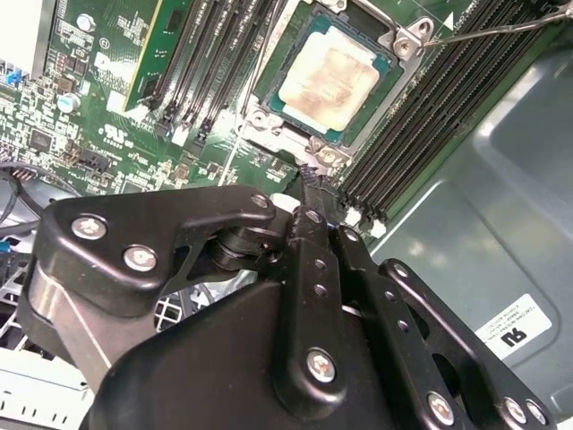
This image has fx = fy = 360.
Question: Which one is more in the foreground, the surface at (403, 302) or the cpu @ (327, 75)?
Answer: the surface at (403, 302)

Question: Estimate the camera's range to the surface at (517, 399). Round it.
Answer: about 8 cm

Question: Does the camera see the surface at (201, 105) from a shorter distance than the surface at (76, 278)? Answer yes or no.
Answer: no

